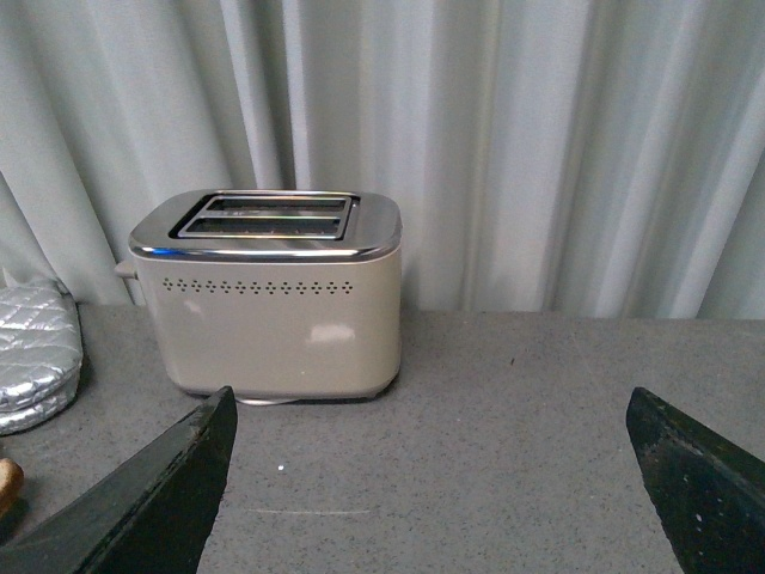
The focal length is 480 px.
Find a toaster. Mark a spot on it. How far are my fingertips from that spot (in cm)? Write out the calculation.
Where the fingertips would meet: at (420, 399), depth ≈ 10.0 cm
Toaster: at (271, 287), depth ≈ 41.6 cm
Forward = object depth - fingertip depth = 41.6 - 10.0 = 31.6 cm
Right of the fingertips ≈ -10.5 cm
Down from the fingertips ≈ -2.7 cm
Straight-line distance = sqrt(forward^2 + right^2 + down^2) = sqrt(31.6^2 + (-10.5)^2 + (-2.7)^2) = 33.4 cm
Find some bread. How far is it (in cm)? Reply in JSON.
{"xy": [12, 475], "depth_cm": 38.4}
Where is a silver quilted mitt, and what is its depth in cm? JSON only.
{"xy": [41, 343], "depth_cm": 52.8}
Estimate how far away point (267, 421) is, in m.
0.48
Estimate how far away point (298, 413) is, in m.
0.49
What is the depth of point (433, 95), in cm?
52.5
